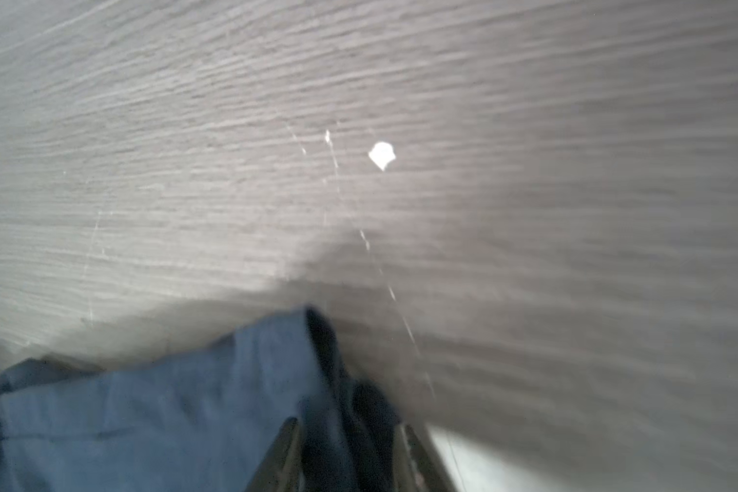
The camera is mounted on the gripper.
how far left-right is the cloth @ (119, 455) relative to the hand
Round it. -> It comes to 11 centimeters left.
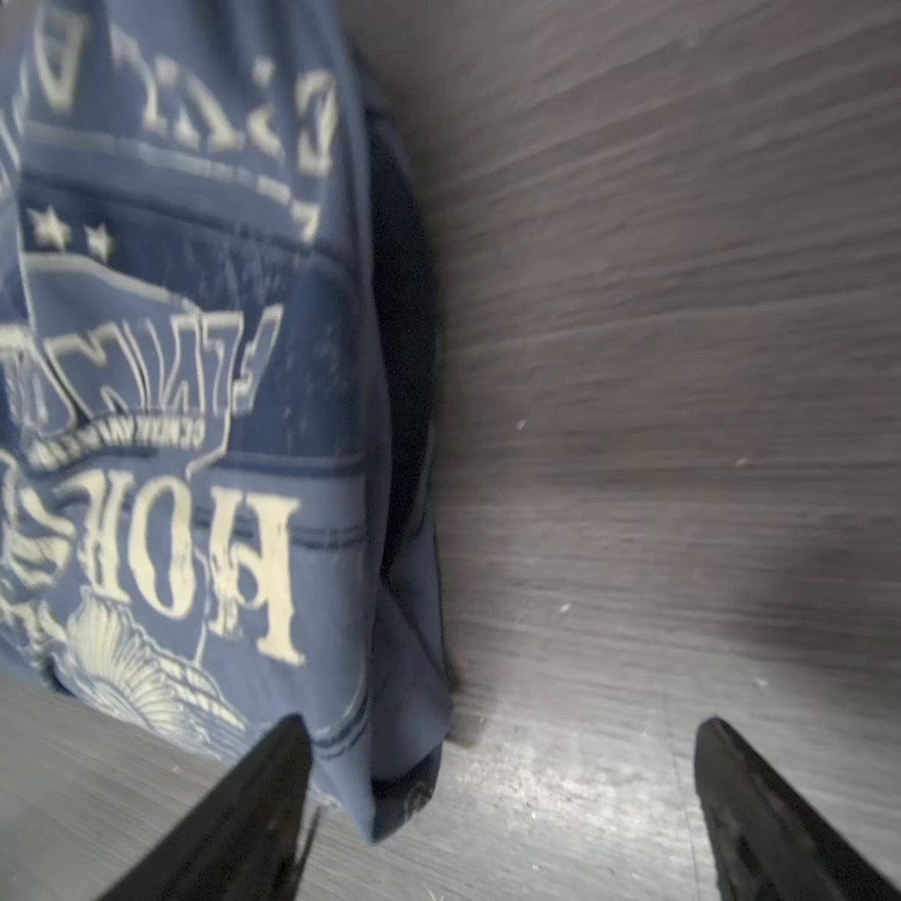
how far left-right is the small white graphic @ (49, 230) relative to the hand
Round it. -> It comes to 13 centimeters left.
